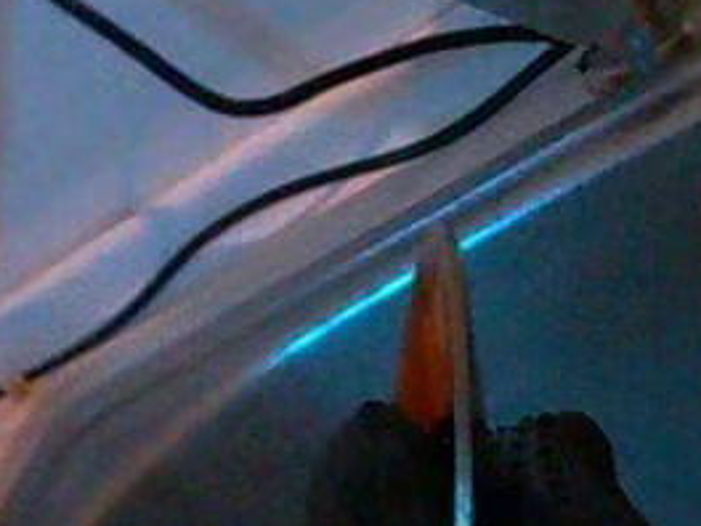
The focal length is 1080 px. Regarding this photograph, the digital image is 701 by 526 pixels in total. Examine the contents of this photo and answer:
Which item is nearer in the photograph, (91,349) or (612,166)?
(612,166)

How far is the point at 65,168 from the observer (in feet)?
1.459

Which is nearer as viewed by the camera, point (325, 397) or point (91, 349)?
point (325, 397)

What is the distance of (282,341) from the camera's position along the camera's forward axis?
0.366 meters

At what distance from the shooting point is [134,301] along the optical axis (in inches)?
18.26

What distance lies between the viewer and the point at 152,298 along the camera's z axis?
462 mm

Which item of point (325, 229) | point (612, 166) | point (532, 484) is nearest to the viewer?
point (532, 484)

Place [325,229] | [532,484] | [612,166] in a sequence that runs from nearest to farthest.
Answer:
1. [532,484]
2. [612,166]
3. [325,229]

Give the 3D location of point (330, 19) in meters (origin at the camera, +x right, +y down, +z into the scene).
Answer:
(-0.007, -0.088, 0.402)

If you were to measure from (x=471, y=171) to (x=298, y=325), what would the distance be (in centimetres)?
8.1

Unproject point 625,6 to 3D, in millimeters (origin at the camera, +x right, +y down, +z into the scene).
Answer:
(84, -77, 332)

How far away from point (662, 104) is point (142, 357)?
219 mm

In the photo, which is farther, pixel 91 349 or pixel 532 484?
pixel 91 349

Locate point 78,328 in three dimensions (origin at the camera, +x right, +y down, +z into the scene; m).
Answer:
(-0.119, 0.029, 0.472)

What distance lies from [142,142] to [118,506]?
0.501 ft

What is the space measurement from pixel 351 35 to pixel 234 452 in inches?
6.23

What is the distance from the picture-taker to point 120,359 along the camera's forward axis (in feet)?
1.431

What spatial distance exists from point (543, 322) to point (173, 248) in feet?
0.581

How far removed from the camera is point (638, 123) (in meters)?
0.329

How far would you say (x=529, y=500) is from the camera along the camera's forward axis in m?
0.080

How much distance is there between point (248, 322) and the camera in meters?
0.393

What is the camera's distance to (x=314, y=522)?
79 millimetres
